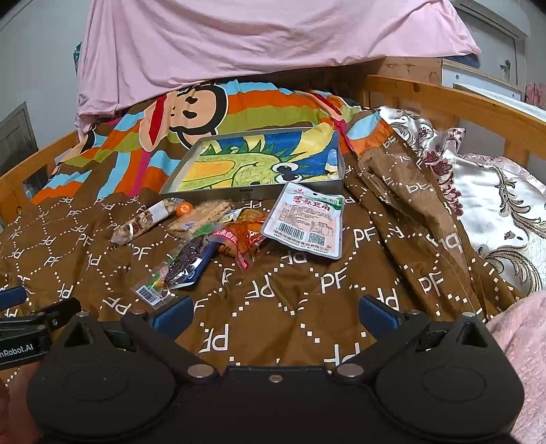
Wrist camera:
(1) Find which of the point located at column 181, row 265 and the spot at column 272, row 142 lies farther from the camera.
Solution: the spot at column 272, row 142
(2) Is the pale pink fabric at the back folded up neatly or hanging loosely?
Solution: hanging loosely
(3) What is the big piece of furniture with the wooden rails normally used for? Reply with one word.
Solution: sleeping
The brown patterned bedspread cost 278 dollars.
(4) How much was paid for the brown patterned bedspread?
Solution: 278 dollars
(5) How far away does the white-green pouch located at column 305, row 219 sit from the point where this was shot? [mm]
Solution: 332 millimetres
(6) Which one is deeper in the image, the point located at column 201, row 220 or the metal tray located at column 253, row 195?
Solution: the metal tray
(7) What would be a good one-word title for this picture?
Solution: Bedroom
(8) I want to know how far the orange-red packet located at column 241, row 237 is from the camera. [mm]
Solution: 315 millimetres
